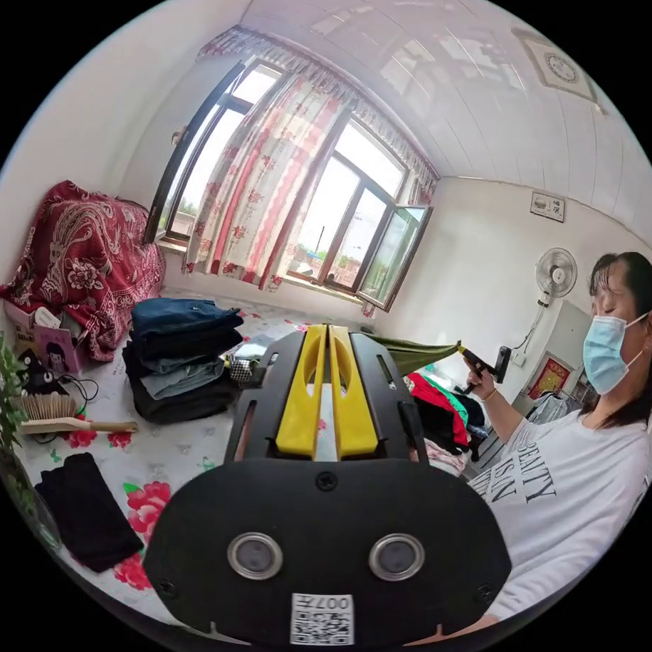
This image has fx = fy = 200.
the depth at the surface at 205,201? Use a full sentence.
Seen from the camera, the surface at 205,201 lies at a depth of 1.21 m.
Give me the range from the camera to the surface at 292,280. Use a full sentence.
The surface at 292,280 appears at a camera distance of 1.98 m.
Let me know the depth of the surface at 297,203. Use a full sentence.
The surface at 297,203 appears at a camera distance of 1.58 m.
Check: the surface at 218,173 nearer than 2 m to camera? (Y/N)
Y
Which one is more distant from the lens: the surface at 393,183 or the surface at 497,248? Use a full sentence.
Checking the surface at 393,183 against the surface at 497,248, the farther from the camera turns out to be the surface at 393,183.
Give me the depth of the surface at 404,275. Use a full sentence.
In this image, the depth of the surface at 404,275 is roughly 2.19 m.
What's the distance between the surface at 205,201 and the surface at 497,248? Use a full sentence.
Between the surface at 205,201 and the surface at 497,248, the distance is 2.88 m.
